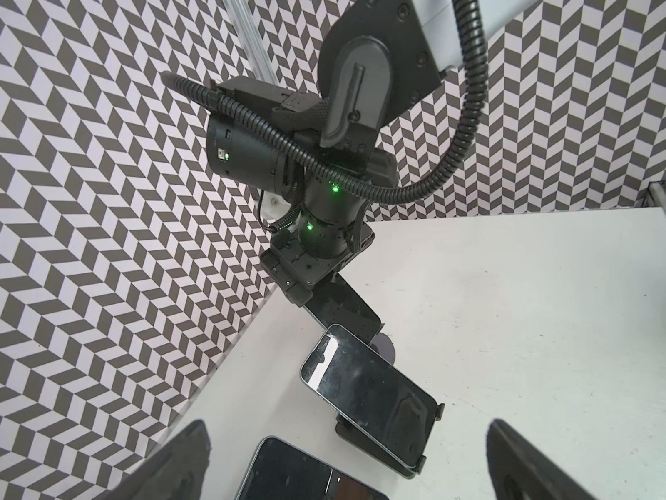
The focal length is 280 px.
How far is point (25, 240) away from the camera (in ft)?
1.213

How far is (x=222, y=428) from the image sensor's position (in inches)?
17.11

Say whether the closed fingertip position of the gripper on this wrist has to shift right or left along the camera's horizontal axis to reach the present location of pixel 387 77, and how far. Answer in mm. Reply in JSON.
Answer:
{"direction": "right", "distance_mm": 27}

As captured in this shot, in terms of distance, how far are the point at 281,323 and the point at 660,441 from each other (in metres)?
0.533

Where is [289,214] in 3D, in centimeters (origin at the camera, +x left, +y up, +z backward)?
(4.0, 3.1, -27.6)

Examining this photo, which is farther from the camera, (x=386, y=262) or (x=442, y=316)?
(x=386, y=262)

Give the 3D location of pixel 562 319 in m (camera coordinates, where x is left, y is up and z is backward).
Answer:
(-0.314, -0.088, -0.369)

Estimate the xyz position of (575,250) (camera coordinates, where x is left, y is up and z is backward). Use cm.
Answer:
(-39.2, 0.0, -44.2)

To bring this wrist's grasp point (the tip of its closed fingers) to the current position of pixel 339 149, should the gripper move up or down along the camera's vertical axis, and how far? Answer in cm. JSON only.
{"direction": "up", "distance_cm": 11.7}

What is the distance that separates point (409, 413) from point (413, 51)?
0.289m

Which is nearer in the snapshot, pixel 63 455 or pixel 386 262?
pixel 63 455

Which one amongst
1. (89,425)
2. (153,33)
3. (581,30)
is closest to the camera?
(89,425)

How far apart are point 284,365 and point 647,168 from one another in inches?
27.62

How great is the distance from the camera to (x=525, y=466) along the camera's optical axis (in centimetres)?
6.4

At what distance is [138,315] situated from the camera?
1.530 feet

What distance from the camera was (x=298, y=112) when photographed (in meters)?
0.188

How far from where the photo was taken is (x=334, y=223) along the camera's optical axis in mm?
248

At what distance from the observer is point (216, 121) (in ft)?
0.699

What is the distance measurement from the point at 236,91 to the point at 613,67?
1.864 feet

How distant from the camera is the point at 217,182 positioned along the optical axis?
1.961 feet

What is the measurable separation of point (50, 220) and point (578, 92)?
812 millimetres

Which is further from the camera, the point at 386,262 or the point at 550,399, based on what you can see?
the point at 386,262

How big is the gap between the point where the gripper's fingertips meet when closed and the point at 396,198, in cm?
11.9

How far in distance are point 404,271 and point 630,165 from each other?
419 mm

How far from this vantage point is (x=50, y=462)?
14.52 inches

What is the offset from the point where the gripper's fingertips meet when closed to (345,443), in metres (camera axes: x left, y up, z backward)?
(-0.014, -0.182, -0.262)

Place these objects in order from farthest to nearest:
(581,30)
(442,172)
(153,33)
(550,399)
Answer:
1. (153,33)
2. (581,30)
3. (550,399)
4. (442,172)
